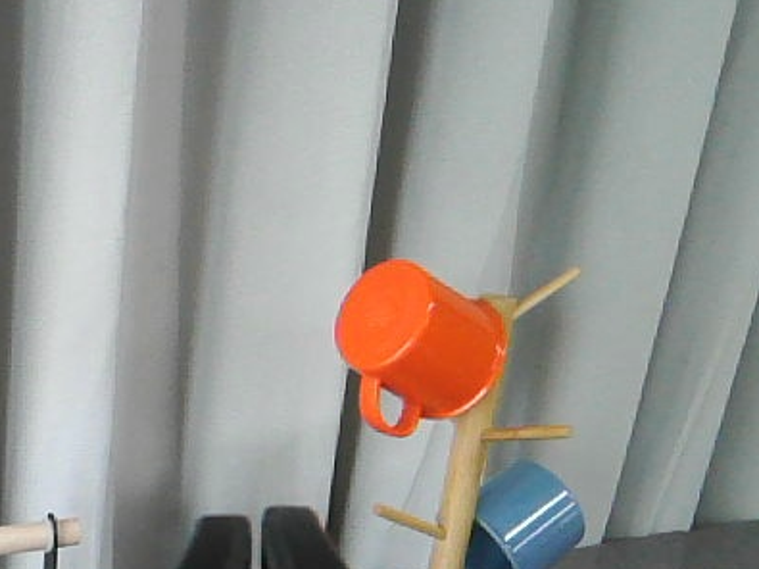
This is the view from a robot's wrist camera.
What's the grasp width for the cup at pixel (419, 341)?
~89 millimeters

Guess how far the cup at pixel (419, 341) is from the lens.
~482 millimeters

